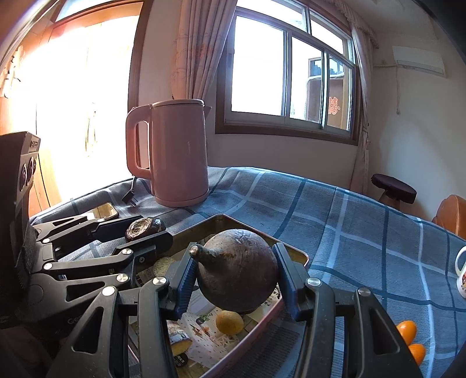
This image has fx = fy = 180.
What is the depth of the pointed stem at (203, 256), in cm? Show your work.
True size ≈ 1.8 cm
Endpoints: (189, 251), (222, 264)
Size in the image = sqrt((222 - 189)^2 + (264 - 251)^2) = 35 px
Distance = focal length * true size / size in the image = 180 * 1.8 / 35 = 9.3 cm
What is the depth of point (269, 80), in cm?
116.6
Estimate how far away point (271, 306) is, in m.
0.170
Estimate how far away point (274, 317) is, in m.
0.145
